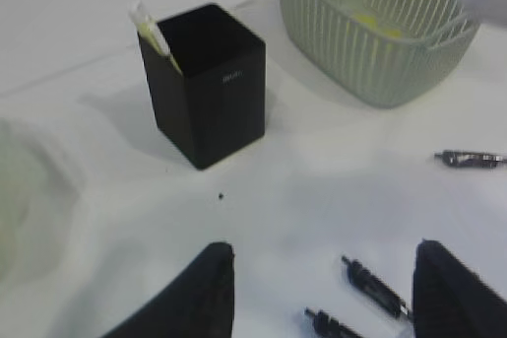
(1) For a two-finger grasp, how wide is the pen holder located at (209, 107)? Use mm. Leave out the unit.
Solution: 100
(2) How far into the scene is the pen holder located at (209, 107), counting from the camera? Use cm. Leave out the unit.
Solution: 38.4
